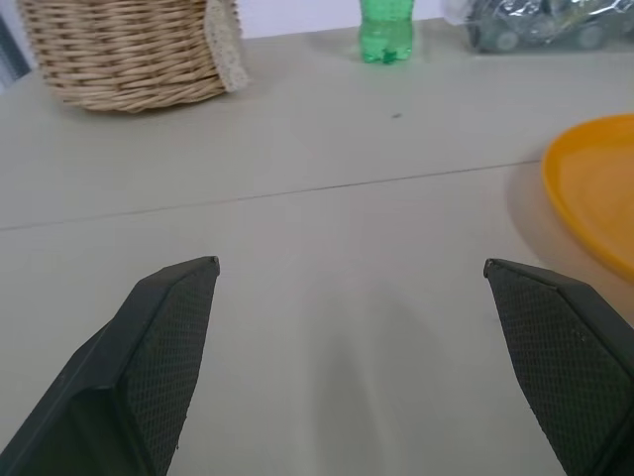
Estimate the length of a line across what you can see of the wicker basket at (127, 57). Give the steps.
True size ≈ 18.9 cm
Opposite edges: (35, 57), (243, 57)
Size in pixels = 243 - 35 = 208 px
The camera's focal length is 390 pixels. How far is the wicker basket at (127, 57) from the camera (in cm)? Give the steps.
Depth = focal length · true size / size in pixels = 390 · 18.9 / 208 = 35.4 cm
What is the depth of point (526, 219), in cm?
22.7
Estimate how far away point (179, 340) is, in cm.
7.5
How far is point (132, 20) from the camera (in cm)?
32.4
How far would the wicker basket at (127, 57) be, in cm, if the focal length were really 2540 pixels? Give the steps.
Depth = focal length · true size / size in pixels = 2540 · 18.9 / 208 = 230.8 cm
